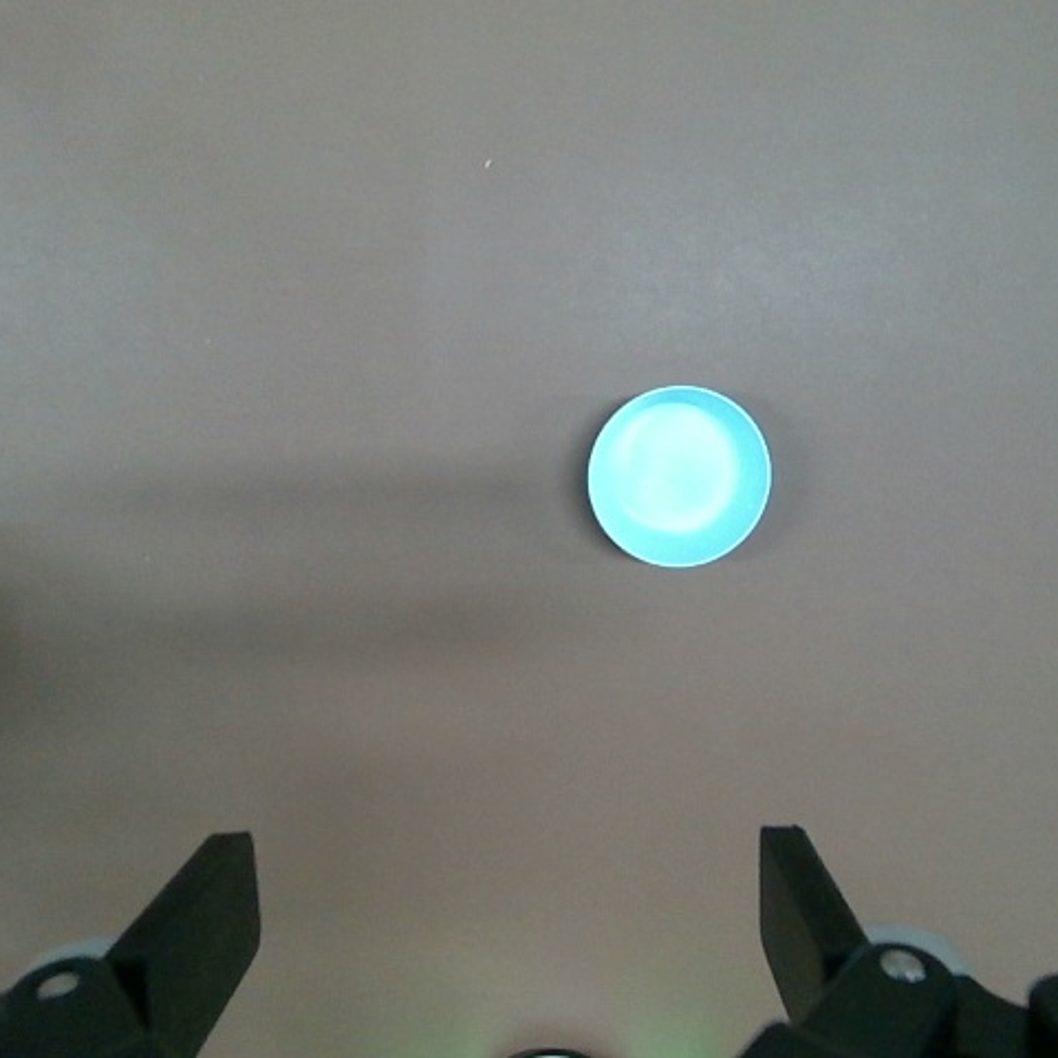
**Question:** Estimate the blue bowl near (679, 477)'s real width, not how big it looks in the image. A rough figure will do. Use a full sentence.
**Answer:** The physical width of the blue bowl near (679, 477) comes out to 0.12 m.

